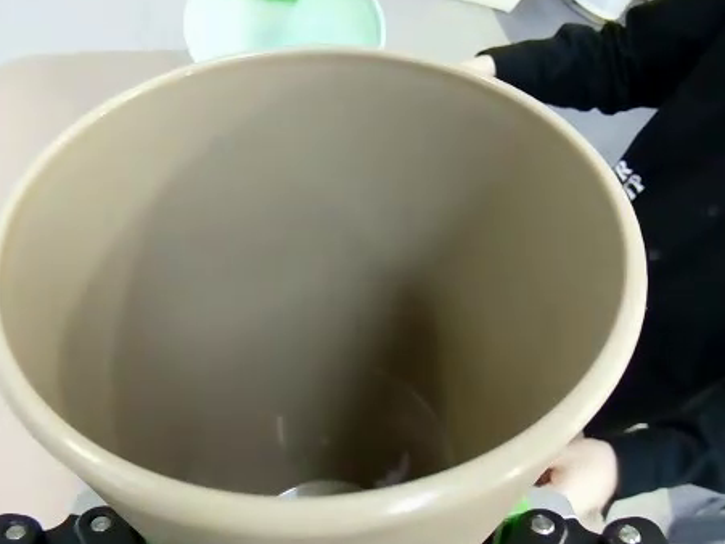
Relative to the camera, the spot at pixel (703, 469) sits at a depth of 0.440 m.
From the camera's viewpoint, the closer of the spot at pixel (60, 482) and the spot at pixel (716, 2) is the spot at pixel (60, 482).
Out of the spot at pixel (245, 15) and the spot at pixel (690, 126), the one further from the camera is the spot at pixel (690, 126).
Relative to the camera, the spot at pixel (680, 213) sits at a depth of 0.499 m.
